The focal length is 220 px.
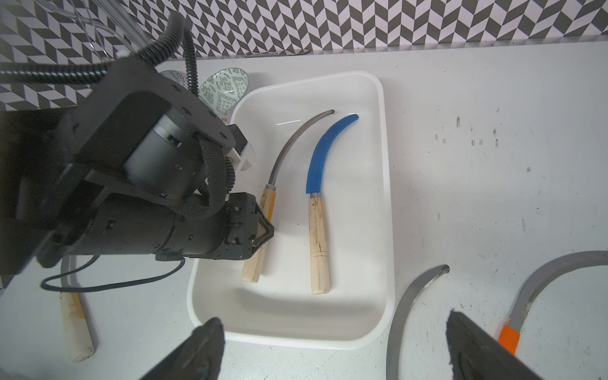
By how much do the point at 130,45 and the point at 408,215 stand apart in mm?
809

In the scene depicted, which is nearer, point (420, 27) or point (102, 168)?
point (102, 168)

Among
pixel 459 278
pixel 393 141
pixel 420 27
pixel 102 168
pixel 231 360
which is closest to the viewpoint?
pixel 102 168

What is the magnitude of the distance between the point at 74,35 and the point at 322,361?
82.6 cm

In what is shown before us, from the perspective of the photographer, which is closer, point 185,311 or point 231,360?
point 231,360

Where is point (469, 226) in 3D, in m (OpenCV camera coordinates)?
(0.219, 0.045, 0.276)

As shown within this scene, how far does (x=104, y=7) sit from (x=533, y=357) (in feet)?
3.31

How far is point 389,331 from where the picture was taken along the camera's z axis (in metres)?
0.25

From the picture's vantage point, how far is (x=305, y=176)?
0.37 meters

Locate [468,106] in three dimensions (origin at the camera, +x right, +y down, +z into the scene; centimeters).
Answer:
(27.3, -13.0, 35.4)

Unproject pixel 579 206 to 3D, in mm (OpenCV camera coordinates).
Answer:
(346, 18, 251)

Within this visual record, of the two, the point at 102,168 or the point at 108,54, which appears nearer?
the point at 102,168

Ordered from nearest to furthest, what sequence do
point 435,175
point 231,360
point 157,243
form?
point 157,243
point 231,360
point 435,175

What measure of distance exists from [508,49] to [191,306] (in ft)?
2.03

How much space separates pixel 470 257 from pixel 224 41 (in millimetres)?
684

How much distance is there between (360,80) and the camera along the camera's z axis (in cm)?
35.1

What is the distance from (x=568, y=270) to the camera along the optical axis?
0.23 meters

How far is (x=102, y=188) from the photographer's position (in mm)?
128

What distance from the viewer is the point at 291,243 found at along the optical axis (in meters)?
0.33

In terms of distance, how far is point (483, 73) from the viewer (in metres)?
0.37

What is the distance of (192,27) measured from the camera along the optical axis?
1.950 ft

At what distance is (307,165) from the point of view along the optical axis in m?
0.38

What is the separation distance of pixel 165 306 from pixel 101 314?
12.3 centimetres
